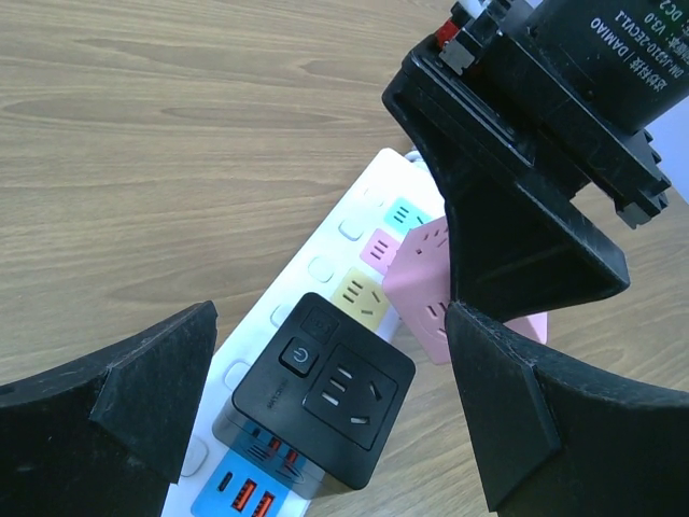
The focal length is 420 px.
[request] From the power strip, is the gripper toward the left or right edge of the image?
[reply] left
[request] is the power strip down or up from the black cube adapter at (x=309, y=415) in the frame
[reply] up
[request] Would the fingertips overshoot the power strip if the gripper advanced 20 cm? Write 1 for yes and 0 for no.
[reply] 1
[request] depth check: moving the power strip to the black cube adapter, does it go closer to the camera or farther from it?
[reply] closer
